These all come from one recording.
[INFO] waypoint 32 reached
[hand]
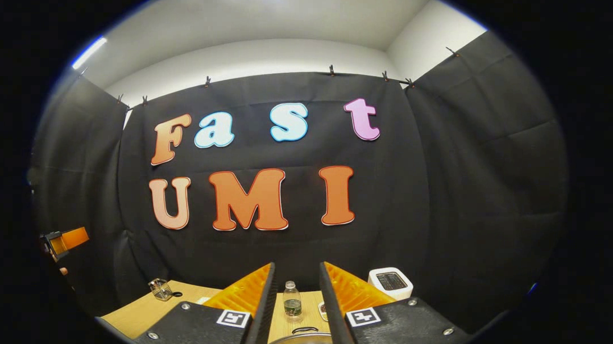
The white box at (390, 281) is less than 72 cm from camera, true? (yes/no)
yes
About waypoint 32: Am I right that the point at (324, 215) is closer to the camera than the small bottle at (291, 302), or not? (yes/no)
no
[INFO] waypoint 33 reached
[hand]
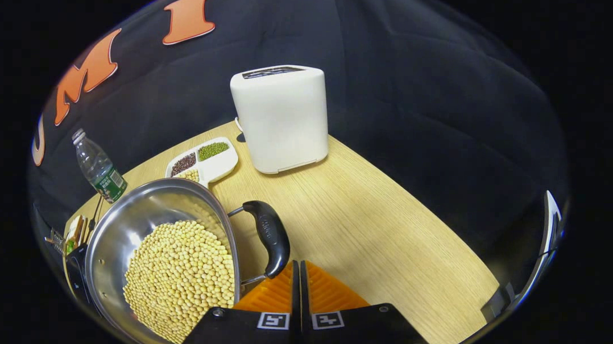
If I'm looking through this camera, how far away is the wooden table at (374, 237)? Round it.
18 cm
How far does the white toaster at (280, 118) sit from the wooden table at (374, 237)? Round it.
19 cm
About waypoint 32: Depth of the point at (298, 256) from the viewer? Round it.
75 cm
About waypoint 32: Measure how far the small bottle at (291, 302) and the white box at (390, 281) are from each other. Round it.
33 cm
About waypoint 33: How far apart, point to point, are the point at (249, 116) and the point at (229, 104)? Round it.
40 cm
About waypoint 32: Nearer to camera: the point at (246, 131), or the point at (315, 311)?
the point at (315, 311)
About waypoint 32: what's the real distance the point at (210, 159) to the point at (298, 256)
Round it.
68 cm
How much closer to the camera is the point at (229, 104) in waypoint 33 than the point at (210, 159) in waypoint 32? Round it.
29 cm
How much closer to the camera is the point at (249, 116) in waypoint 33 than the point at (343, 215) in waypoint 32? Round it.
61 cm
